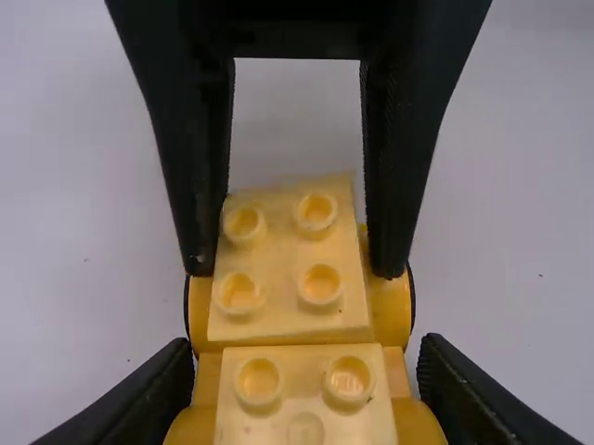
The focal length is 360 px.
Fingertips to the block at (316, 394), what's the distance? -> 1.3 in.
